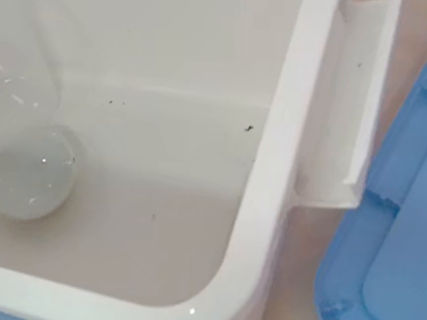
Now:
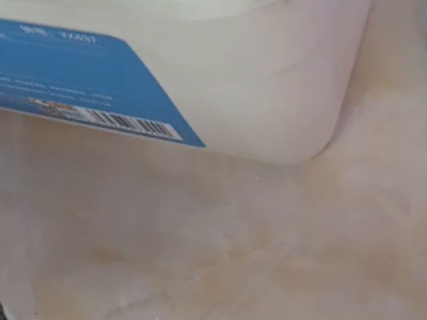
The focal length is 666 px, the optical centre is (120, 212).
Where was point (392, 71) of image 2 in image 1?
out of view
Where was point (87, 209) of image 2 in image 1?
out of view
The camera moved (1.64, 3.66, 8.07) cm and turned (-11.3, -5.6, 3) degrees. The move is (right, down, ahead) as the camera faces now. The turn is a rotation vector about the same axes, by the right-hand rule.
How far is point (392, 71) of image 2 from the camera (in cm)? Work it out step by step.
Match in image 1: out of view, so can't triangulate
Depth ≈ 28.5 cm
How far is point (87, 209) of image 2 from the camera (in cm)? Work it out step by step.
Match in image 1: out of view, so can't triangulate
Depth ≈ 32.4 cm
